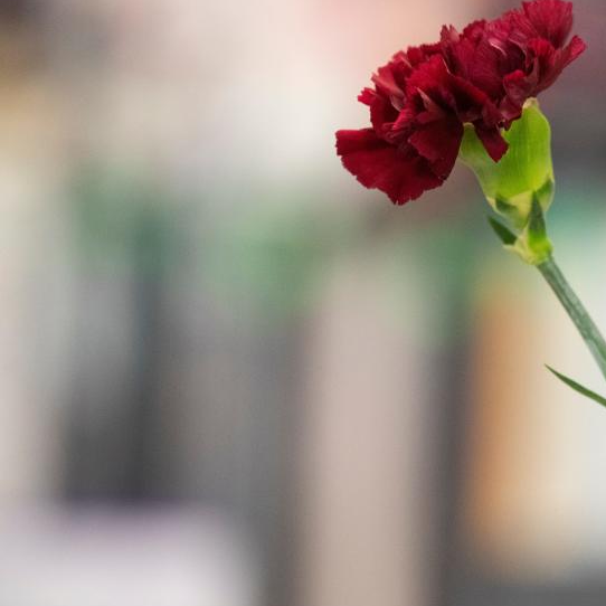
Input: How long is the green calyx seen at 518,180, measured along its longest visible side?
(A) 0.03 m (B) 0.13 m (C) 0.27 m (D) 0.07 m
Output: A
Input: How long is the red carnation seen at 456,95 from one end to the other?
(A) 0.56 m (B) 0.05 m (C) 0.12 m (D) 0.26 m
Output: B
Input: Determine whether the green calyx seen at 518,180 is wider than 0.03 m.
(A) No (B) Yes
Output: A
